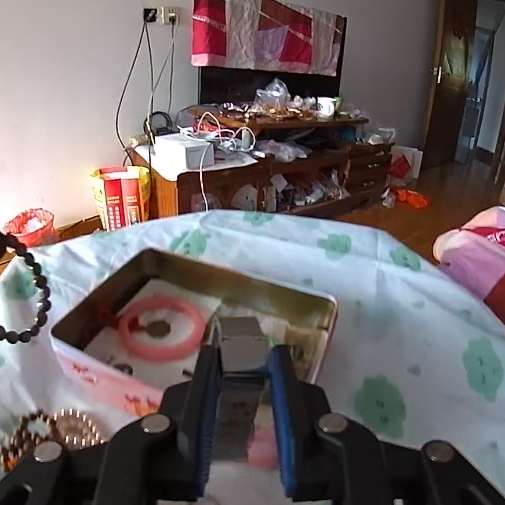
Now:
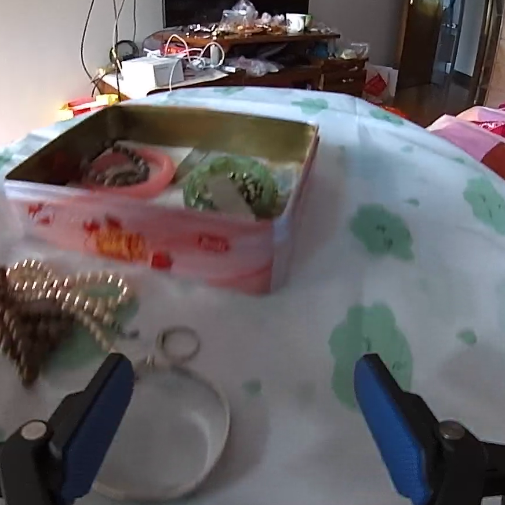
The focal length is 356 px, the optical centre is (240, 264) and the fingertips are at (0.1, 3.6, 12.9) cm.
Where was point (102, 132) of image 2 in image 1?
[138, 269]
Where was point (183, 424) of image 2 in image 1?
out of view
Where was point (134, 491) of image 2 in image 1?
out of view
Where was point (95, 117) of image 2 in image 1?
[132, 261]
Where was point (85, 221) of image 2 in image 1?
[127, 394]
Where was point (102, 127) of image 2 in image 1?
[137, 265]
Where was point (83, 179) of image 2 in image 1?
[119, 327]
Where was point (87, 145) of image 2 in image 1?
[124, 285]
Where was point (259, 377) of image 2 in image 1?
out of view
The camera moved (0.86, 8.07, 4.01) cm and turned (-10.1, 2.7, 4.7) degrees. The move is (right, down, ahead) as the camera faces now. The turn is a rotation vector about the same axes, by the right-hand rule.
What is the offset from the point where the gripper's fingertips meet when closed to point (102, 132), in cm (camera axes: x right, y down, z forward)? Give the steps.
Same point in image 1: (138, 269)
Lens distortion: too large to triangulate
Estimated depth ≈ 30.1 cm
Right of the camera ≈ -12.9 cm
Down from the camera ≈ -12.4 cm
From the fingertips = (right, down, depth) − fingertips = (-12.9, -12.4, 30.1) − (0.1, 3.6, 12.9) = (-13.0, -16.0, 17.2) cm
Would the fingertips close on that exact spot? no
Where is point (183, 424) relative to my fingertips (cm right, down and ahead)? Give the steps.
Same point in image 1: out of view, so can't triangulate
Estimated depth ≈ 13.6 cm
Right of the camera ≈ -2.4 cm
Down from the camera ≈ 6.7 cm
From the fingertips = (right, down, depth) − fingertips = (-2.4, 6.7, 13.6) − (0.1, 3.6, 12.9) = (-2.5, 3.1, 0.7) cm
Would the fingertips close on that exact spot? no
